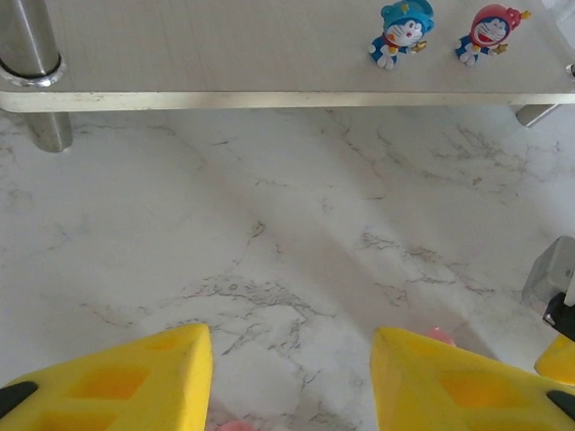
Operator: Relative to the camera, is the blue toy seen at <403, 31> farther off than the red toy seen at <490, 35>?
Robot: No.
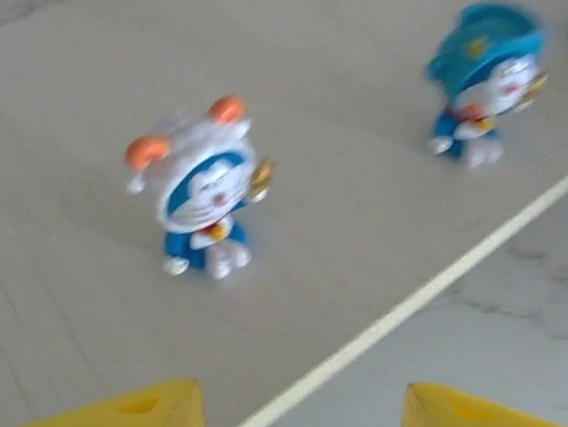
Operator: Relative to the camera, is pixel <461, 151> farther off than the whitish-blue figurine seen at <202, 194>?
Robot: Yes.
